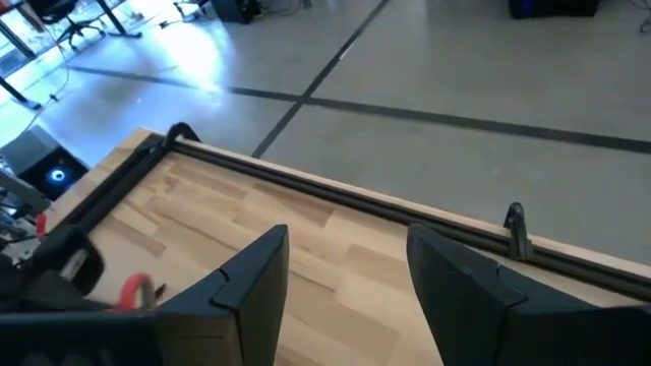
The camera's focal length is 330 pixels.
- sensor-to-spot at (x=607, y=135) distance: 5 ft
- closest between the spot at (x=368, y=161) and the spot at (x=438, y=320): the spot at (x=438, y=320)
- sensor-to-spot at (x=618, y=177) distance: 5 ft
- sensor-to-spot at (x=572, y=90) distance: 6 ft
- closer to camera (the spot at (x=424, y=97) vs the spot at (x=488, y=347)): the spot at (x=488, y=347)
